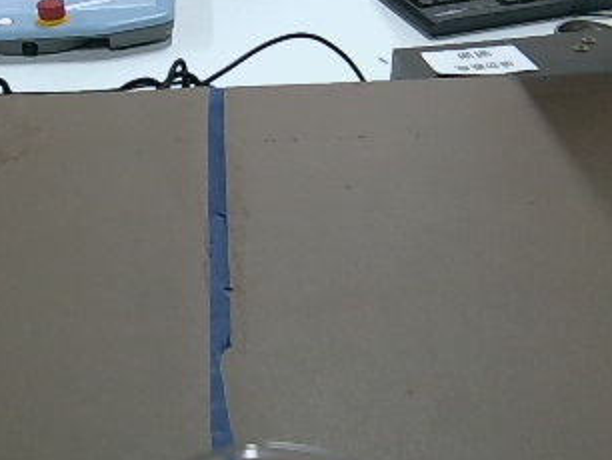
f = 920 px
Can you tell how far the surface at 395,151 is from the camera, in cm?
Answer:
Along the camera's viewing axis, the surface at 395,151 is 57.7 centimetres out.
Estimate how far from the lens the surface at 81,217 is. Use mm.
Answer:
From where the picture was taken, the surface at 81,217 is about 509 millimetres away.
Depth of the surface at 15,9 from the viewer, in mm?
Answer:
The camera is separated from the surface at 15,9 by 951 millimetres.
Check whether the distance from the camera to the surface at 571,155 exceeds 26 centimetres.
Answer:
yes
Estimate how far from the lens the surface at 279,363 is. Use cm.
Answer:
From where the picture was taken, the surface at 279,363 is about 42.0 centimetres away.
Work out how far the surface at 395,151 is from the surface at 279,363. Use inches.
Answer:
The straight-line distance between the surface at 395,151 and the surface at 279,363 is 8.0 inches.
